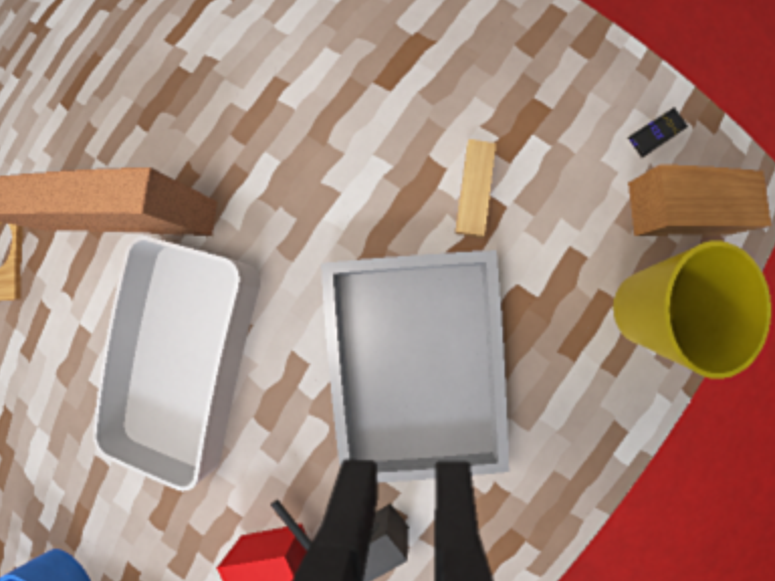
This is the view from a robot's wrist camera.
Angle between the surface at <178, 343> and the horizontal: 0°
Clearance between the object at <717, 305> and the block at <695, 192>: 2.2 cm
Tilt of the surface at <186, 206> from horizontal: 90°
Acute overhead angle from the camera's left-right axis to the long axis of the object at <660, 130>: 36°
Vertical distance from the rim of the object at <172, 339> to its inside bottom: 4.2 cm
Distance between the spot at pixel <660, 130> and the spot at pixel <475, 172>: 16.2 cm
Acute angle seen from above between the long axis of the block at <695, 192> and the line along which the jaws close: 5°
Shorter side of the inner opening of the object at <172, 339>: 9.0 cm
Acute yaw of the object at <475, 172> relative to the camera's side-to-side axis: 82°
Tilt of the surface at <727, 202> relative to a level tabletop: 0°
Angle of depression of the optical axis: 86°
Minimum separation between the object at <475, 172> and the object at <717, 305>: 10.8 cm
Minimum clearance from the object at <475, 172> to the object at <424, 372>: 1.3 cm
